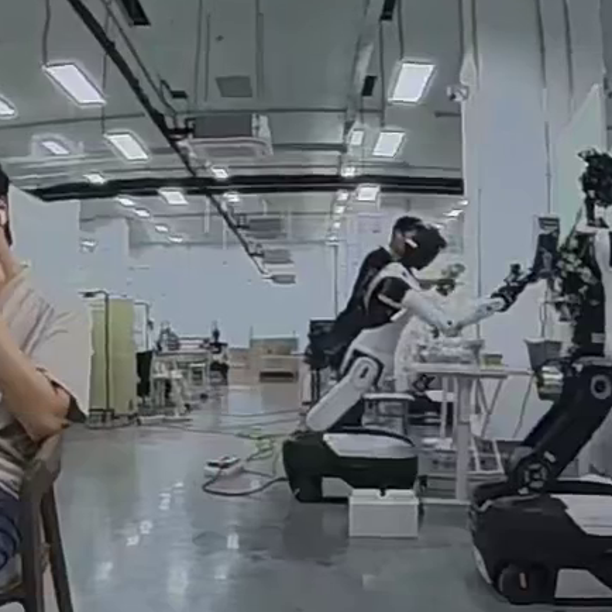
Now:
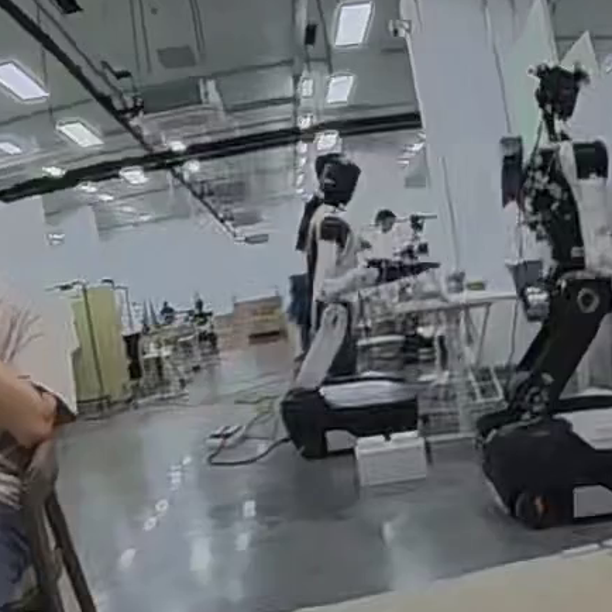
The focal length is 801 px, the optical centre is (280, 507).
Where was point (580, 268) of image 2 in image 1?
[598, 354]
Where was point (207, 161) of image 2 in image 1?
[248, 194]
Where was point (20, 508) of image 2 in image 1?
[18, 496]
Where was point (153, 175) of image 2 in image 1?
[192, 199]
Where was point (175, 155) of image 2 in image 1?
[217, 183]
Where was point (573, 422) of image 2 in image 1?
[568, 504]
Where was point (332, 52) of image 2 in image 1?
[386, 107]
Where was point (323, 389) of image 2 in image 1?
[328, 436]
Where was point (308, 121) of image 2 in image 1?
[352, 171]
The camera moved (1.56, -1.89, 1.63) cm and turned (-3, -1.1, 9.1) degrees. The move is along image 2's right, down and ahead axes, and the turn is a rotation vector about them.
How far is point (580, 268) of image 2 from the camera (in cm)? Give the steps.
Same point in image 1: (598, 354)
Lens distortion: too large to triangulate
Depth: about 244.6 cm
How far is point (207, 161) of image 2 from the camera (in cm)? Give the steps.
Same point in image 1: (248, 194)
Lens distortion: too large to triangulate
Depth: about 713.8 cm
